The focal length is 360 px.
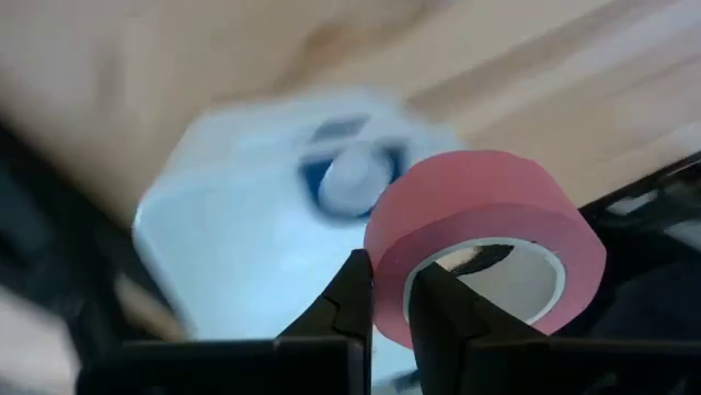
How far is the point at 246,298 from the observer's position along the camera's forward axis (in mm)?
289

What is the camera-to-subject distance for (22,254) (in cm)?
17.4

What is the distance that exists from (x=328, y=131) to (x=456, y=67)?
88 mm

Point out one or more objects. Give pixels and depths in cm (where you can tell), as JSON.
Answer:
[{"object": "pink tape roll", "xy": [482, 241]}, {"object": "blue roll", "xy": [351, 181], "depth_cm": 24.7}, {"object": "white tray", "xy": [253, 221], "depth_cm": 24.5}]

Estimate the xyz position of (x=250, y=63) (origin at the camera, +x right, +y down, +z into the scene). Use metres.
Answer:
(-0.054, -0.073, 0.186)

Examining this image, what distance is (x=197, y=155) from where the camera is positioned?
0.679 ft

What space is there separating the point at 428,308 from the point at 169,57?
0.173 m

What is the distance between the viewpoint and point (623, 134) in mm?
295

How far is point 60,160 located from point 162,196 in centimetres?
5.3

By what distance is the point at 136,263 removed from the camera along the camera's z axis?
0.237 meters

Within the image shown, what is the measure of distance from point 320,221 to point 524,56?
0.175 meters

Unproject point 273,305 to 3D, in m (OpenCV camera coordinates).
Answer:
(-0.068, 0.089, 0.302)

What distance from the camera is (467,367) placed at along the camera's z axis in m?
0.061

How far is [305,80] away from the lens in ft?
0.651

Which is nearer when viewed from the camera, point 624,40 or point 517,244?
point 517,244

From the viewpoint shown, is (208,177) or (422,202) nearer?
(422,202)

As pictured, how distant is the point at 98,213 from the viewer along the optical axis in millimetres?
206

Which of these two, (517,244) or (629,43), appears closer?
(517,244)
